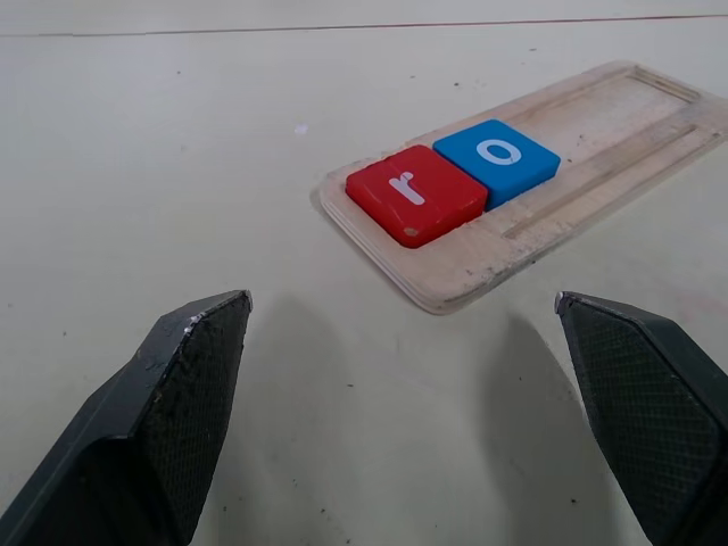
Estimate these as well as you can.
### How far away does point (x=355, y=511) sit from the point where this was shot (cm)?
Close to 8.6 centimetres.

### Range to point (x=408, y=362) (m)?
The depth is 0.108 metres.

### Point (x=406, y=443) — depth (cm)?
Depth: 9.5 centimetres.

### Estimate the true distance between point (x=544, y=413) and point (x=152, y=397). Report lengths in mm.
The distance is about 81 millimetres.

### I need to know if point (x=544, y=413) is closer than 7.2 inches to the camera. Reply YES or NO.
YES.

